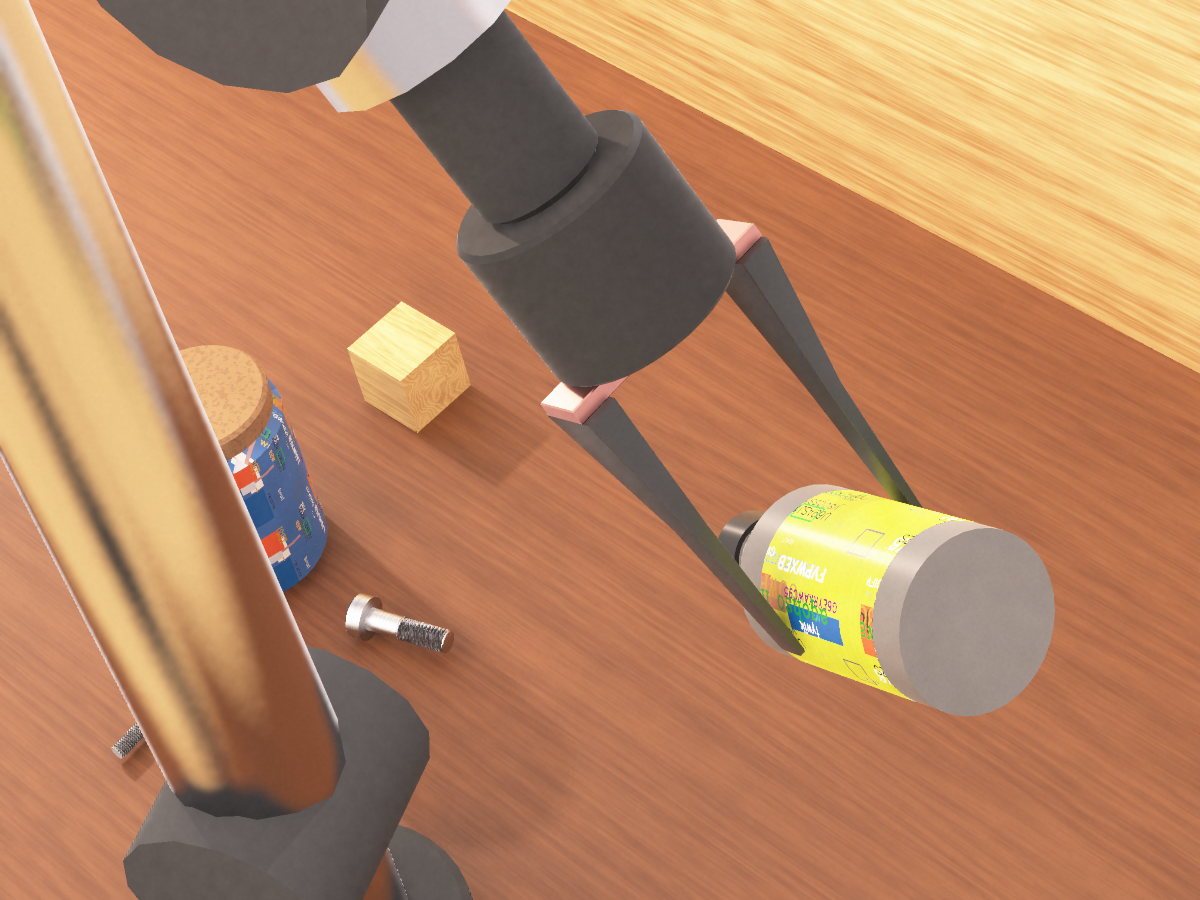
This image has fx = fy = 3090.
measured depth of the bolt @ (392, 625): 1.52 m
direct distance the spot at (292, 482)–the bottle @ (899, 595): 0.61 m
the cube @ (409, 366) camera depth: 1.60 m
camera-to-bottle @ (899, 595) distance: 0.97 m
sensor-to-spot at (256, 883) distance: 1.26 m
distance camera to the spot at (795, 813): 1.43 m
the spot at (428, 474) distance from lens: 1.61 m
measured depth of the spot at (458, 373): 1.63 m
